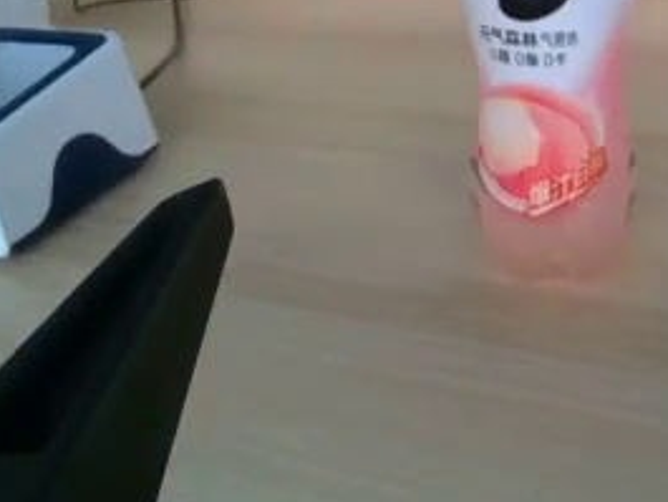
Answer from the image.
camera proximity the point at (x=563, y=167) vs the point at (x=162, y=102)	the point at (x=563, y=167)
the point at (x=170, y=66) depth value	58.9cm
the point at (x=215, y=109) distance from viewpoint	51.4cm
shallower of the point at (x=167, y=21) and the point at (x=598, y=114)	the point at (x=598, y=114)
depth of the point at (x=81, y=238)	40.7cm
